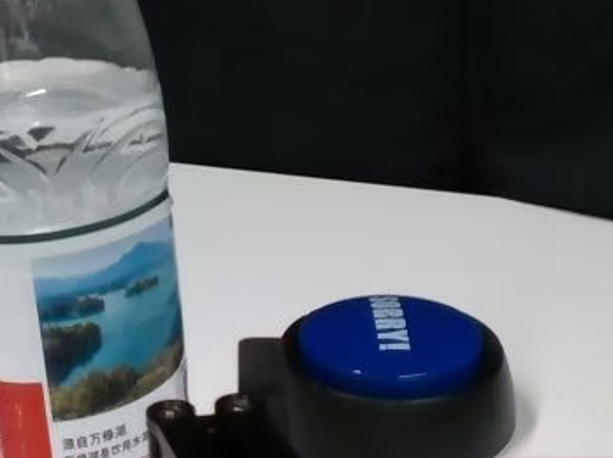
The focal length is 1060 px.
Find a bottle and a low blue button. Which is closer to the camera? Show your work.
Bottle: pixel (28, 132), depth ≈ 22.2 cm
Low blue button: pixel (380, 346), depth ≈ 36.1 cm
Comparison: 22.2 < 36.1
Closer: bottle
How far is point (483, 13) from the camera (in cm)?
56.8
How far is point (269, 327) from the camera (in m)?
0.460
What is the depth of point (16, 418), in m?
0.247
